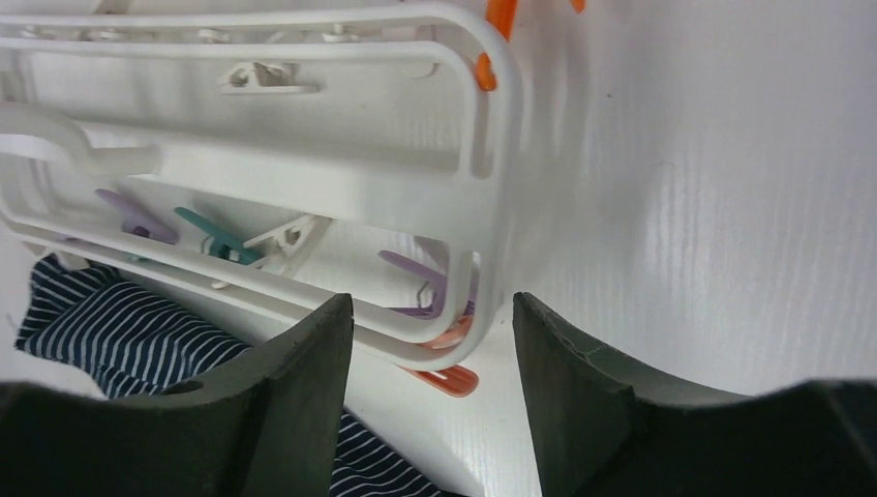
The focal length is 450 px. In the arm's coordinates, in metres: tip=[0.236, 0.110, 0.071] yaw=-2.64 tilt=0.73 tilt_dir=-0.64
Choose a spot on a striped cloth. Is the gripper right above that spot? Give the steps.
Striped cloth: at (101, 326)
Going straight down, the gripper lands at: (483, 254)
Offset right in the image ~ -0.226 m
Offset up in the image ~ -0.056 m
Image right, in the arm's axes = (cos(yaw), sin(yaw)) = (cos(-2.64), sin(-2.64)) = (-0.877, -0.481)
Image up, in the arm's axes = (-sin(yaw), cos(yaw)) = (0.481, -0.877)
Move = offset right * image right + offset up * image up = -0.226 * (-0.877, -0.481) + (-0.056) * (0.481, -0.877) = (0.171, 0.158) m
New position = tip + move = (0.236, 0.110) + (0.171, 0.158) = (0.407, 0.268) m
Length of the move = sqrt(0.171**2 + 0.158**2) = 0.233 m
Lined up (within 0.02 m)? 0.233 >= 0.02, so no
